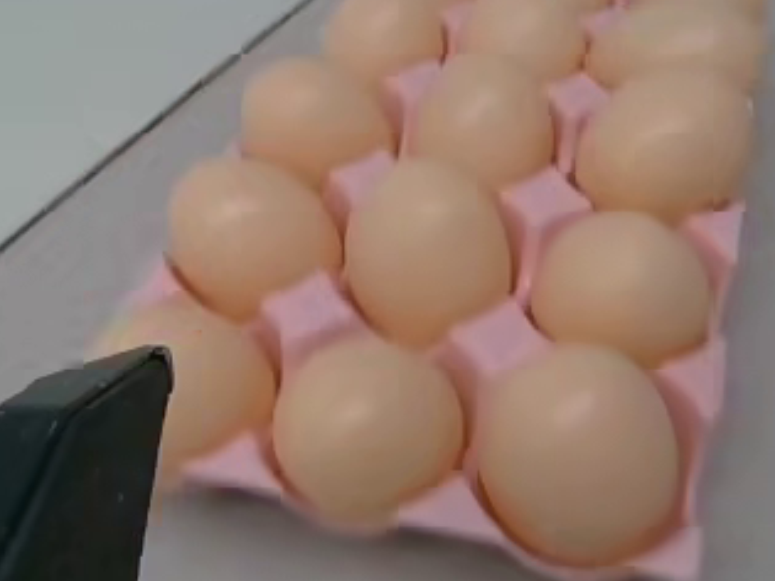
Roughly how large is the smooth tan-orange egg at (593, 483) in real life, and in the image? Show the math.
Real span ≈ 4.1 cm
Edges: (527, 363), (634, 557)
Span in pixels = √((634 − 527)² + (557 − 363)²) = 222 px
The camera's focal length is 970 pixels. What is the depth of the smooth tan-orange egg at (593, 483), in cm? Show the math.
Distance from the camera = focal length × real span / span in pixels = 970 × 4.1 / 222 = 17.9 cm
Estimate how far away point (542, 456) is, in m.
0.177
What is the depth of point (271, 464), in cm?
19.0
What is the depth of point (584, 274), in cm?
19.7
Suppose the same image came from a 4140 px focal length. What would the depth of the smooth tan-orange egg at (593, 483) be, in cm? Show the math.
Distance from the camera = focal length × real span / span in pixels = 4140 × 4.1 / 222 = 76.5 cm
